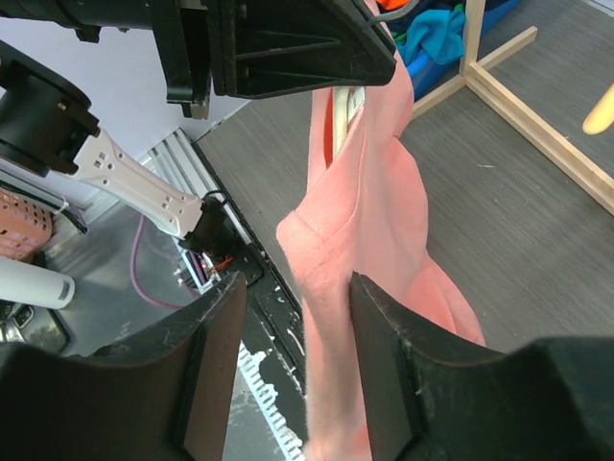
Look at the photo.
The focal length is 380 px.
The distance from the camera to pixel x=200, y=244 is 56.2 cm.
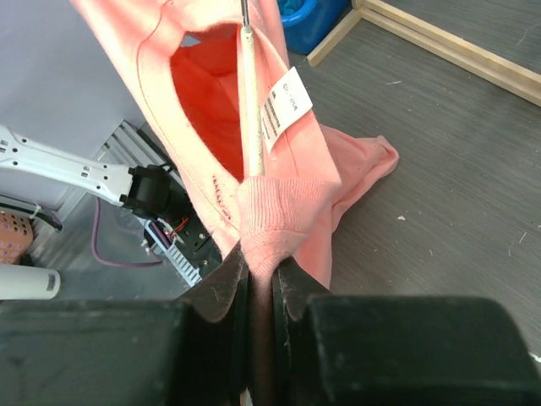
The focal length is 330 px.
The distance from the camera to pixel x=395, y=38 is 59.4 cm.
